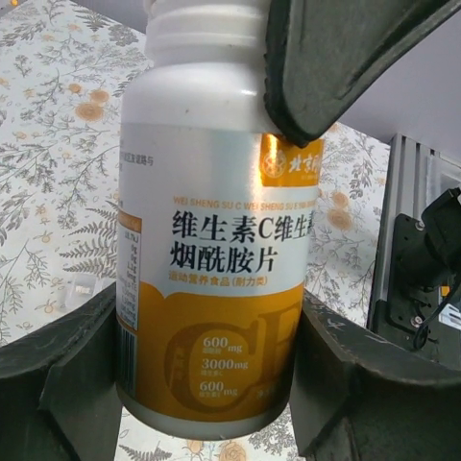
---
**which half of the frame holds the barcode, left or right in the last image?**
Left

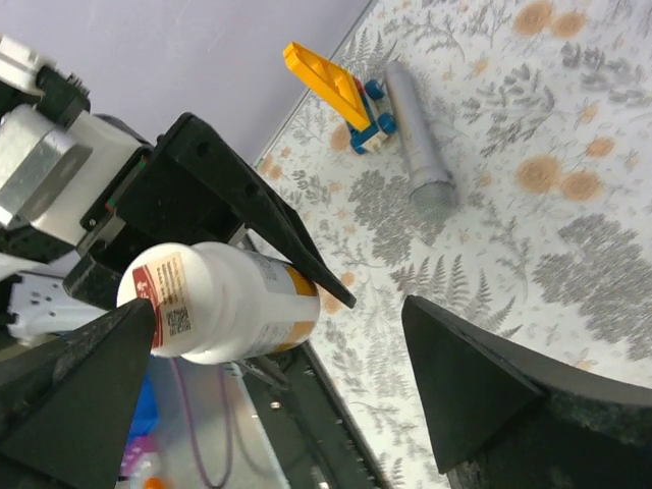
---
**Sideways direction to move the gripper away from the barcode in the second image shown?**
Right

